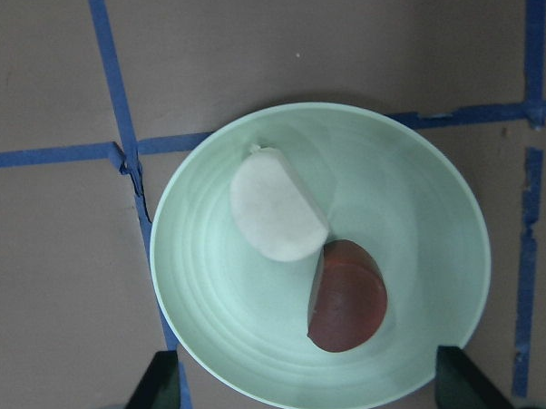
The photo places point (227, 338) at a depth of 28.5 centimetres.
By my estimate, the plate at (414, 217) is 25.0 centimetres from the camera.
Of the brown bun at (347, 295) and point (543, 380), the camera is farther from point (543, 380).
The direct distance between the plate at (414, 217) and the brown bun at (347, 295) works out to 6.3 centimetres.
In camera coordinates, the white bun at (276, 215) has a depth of 23.6 centimetres.
